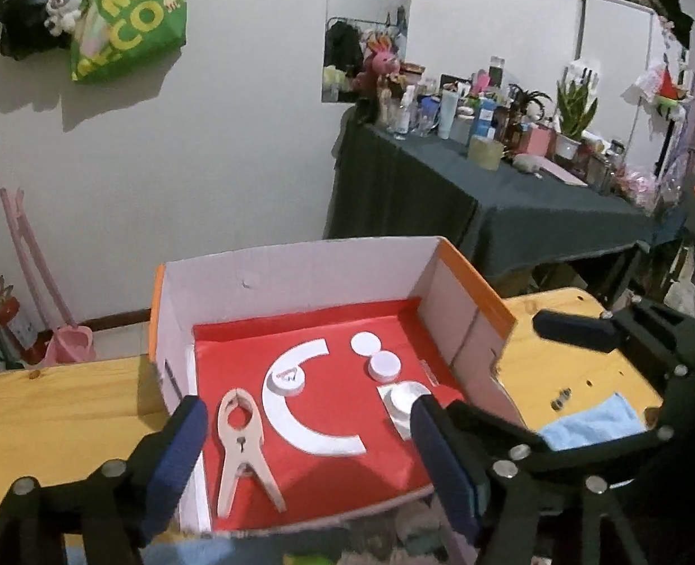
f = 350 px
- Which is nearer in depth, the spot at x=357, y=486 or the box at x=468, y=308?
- The spot at x=357, y=486.
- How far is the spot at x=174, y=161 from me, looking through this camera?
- 93.7 cm.
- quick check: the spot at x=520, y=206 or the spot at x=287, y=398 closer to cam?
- The spot at x=287, y=398.
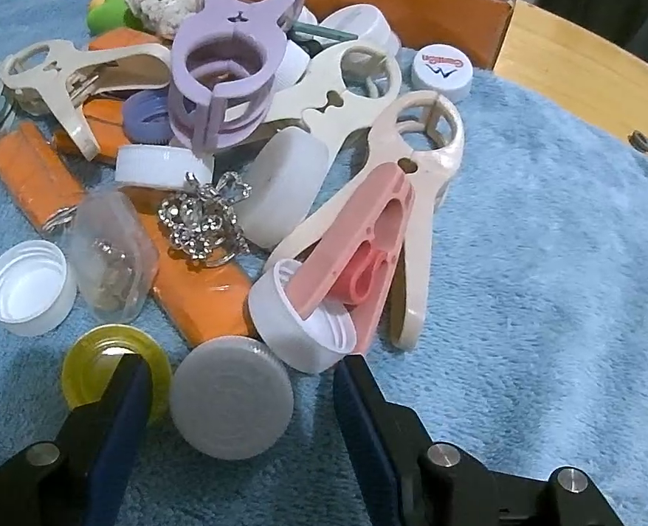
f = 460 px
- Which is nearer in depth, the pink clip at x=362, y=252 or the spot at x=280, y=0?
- The pink clip at x=362, y=252.
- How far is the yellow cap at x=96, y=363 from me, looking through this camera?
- 11.3 cm.
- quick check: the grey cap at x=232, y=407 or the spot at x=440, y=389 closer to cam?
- The grey cap at x=232, y=407.
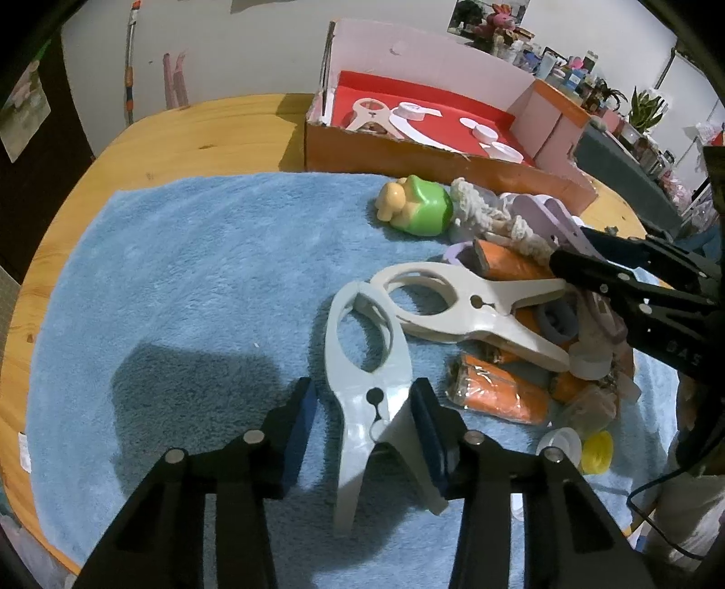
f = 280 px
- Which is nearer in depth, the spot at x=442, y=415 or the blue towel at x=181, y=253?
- The spot at x=442, y=415.
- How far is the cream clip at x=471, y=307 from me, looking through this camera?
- 12.4 cm.
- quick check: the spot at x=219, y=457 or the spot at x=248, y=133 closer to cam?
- The spot at x=219, y=457.
